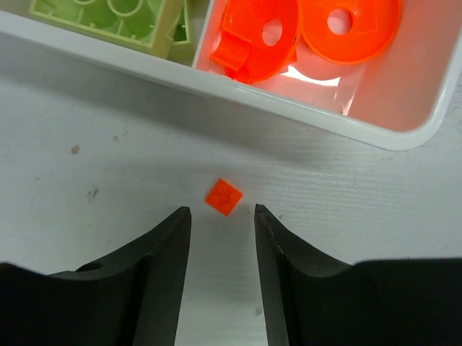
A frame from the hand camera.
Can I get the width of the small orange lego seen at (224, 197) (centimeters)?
1.6 cm

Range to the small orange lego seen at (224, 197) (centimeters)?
16.3 cm

